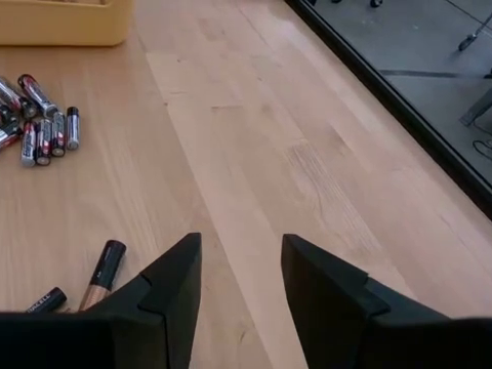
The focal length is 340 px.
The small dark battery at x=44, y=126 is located 8.7 in from the end effector's fingertips.
